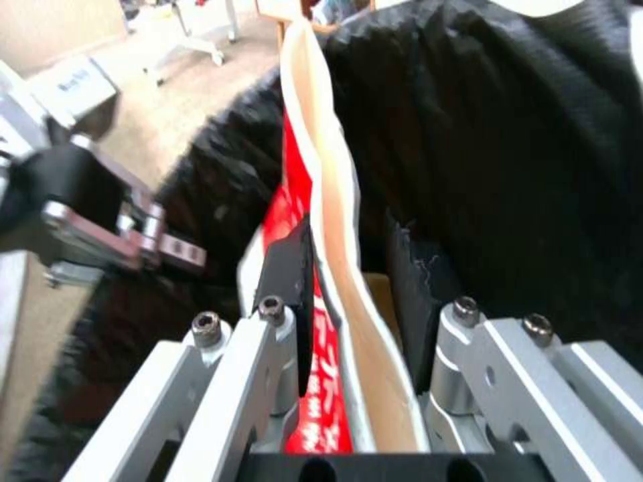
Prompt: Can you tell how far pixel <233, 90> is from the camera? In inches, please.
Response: roughly 64.1 inches

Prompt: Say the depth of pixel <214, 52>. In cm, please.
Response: roughly 195.0 centimeters

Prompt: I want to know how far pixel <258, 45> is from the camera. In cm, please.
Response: roughly 206.1 centimeters

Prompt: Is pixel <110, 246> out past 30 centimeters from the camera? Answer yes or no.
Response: no

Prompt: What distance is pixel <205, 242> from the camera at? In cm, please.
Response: roughly 22.8 centimeters

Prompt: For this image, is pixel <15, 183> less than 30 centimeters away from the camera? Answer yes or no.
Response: yes

